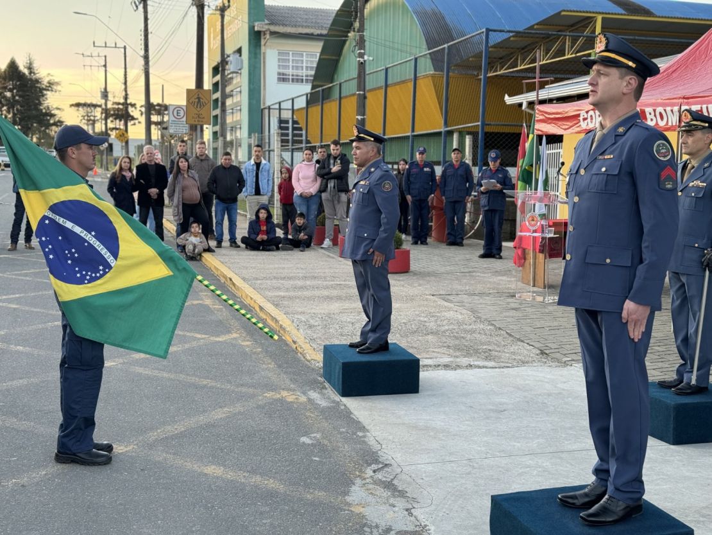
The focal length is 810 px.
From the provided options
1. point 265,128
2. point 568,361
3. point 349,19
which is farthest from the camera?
point 349,19

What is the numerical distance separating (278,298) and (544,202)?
3712 millimetres

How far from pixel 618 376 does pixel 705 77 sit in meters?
7.44

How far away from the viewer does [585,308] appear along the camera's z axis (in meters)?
3.44

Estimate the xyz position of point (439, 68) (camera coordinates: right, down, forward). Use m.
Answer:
(2.38, -5.65, 23.12)

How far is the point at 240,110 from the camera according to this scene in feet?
173

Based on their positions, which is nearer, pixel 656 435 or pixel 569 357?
pixel 656 435

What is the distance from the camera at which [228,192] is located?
51.4 feet

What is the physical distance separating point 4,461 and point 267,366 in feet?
8.72

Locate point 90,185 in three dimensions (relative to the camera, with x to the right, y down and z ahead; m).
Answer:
(-1.56, -0.48, 4.79)

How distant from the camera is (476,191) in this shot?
1839 cm

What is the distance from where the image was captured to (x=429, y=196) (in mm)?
17438

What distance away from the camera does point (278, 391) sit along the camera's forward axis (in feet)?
20.2

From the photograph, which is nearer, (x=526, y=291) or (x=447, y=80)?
(x=526, y=291)

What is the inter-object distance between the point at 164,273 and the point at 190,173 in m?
10.5

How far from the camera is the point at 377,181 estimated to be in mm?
6562

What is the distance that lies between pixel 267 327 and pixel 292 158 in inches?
921

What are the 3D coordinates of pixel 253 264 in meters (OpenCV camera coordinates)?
(-1.71, -0.05, 13.59)

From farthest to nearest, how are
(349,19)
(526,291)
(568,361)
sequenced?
(349,19) > (526,291) > (568,361)

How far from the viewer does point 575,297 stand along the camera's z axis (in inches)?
137

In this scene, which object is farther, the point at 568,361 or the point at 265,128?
the point at 265,128

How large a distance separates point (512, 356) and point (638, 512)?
401 cm

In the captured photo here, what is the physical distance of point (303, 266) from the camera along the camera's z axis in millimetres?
13430
